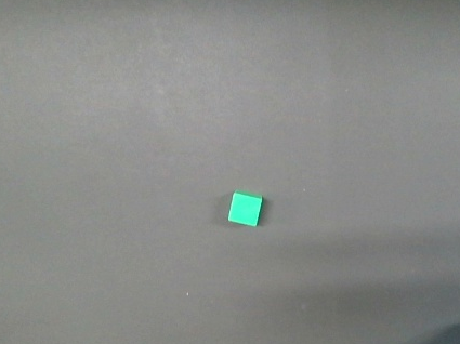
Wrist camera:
Am I right that the green cube at pixel (244, 211) is wider than 2 centimeters? Write 1 for yes and 0 for no. -> 1
What is the depth value of the green cube at pixel (244, 211)? -> Roughly 53.1 centimeters.
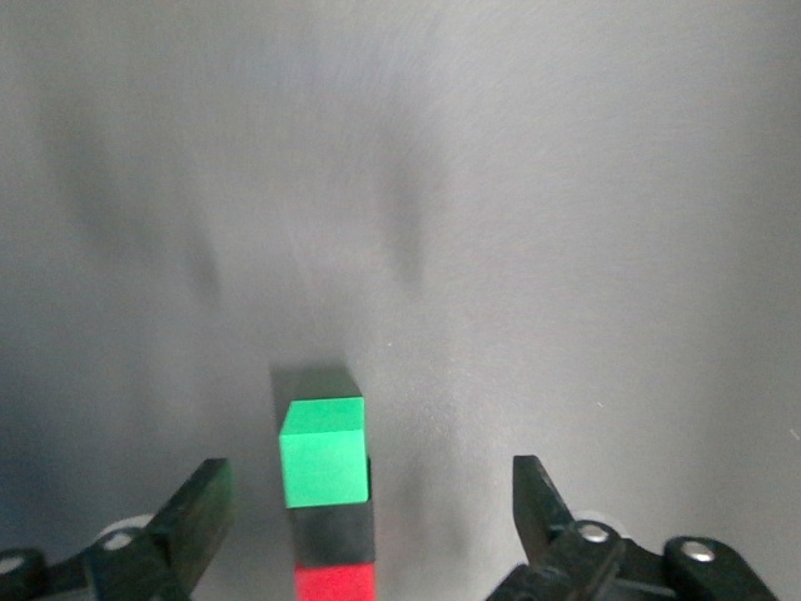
What is the depth value of the green cube at pixel (323, 435)? -> Roughly 19.8 centimeters.
